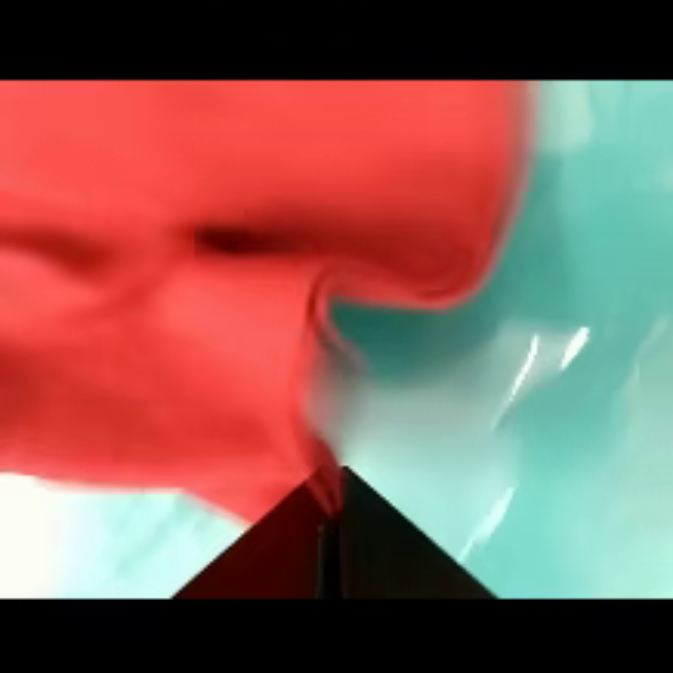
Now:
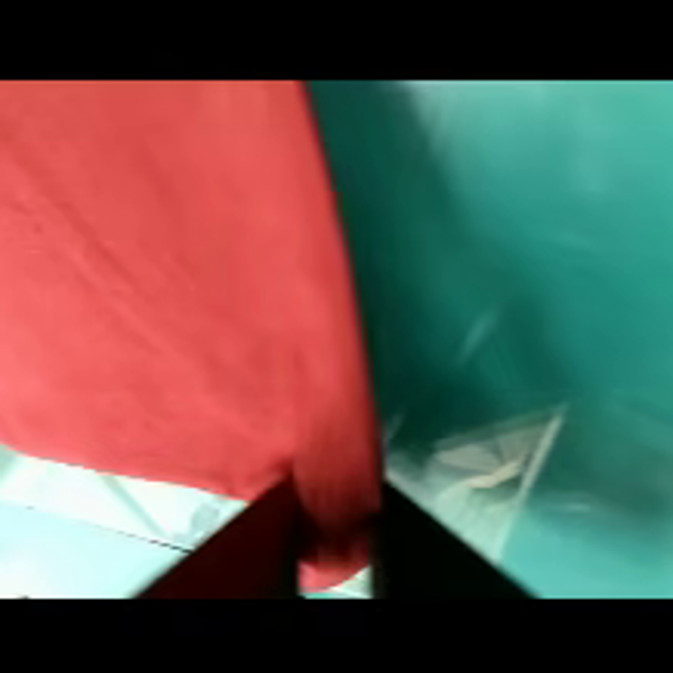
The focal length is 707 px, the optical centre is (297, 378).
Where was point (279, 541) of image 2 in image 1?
on the gripper
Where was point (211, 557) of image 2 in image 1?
on the gripper
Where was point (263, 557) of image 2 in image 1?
on the gripper
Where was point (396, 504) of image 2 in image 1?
on the gripper
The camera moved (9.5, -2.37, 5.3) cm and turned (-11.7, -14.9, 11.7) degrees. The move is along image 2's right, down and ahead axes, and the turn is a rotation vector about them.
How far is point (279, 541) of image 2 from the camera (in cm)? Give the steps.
In image 1: it moves with the camera, so can't triangulate
Depth by eye ≈ 12.5 cm
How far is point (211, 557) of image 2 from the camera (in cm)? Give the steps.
In image 1: it moves with the camera, so can't triangulate
Depth by eye ≈ 11.8 cm
